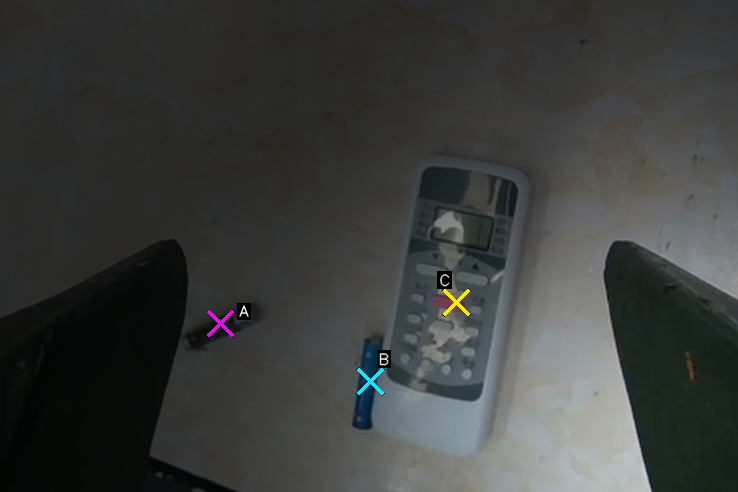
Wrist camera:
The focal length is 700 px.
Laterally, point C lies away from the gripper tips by 23 mm to the right.
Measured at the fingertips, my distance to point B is 204 mm.
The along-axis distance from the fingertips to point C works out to 73 mm.
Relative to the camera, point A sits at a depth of 352 mm.
